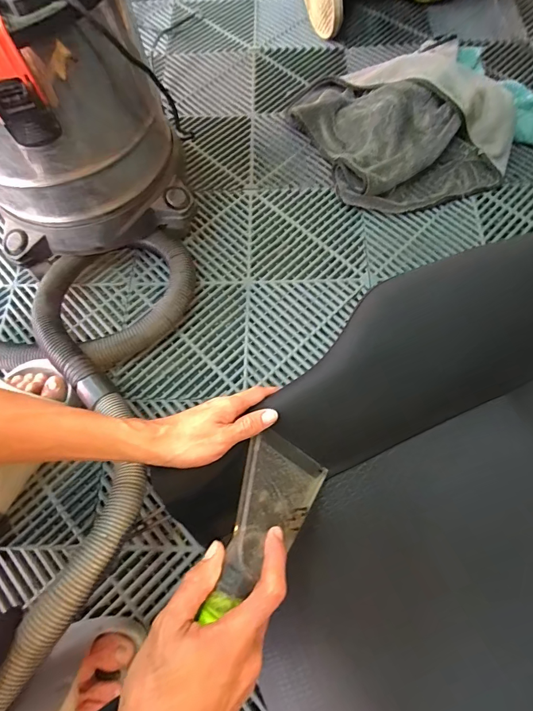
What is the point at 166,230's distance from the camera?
2.160ft

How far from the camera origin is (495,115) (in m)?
0.656

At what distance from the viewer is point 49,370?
1.769 ft

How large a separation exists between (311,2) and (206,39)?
0.798 ft

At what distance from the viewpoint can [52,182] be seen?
1.633 ft

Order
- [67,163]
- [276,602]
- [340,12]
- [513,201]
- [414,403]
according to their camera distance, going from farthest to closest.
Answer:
[340,12]
[513,201]
[67,163]
[414,403]
[276,602]

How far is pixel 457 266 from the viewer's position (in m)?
0.424

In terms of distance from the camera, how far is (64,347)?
1.696 ft

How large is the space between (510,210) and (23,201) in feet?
2.562

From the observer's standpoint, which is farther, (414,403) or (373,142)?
(373,142)

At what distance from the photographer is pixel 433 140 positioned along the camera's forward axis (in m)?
0.676

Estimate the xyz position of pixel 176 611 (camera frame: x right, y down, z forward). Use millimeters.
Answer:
(-65, 184, 274)

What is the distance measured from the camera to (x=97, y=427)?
1.109 ft

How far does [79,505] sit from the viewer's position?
516 mm

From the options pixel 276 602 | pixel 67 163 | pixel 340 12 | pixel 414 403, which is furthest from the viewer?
pixel 340 12

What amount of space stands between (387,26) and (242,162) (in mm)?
490

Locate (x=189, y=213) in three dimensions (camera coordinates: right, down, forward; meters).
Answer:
(-0.125, -0.230, 0.616)

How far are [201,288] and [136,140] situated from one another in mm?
225

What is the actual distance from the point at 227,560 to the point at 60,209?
51.3 centimetres

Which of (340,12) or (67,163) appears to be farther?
(340,12)

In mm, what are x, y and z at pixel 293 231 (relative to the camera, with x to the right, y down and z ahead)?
(48, -218, 668)

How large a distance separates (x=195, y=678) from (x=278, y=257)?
1.828 ft
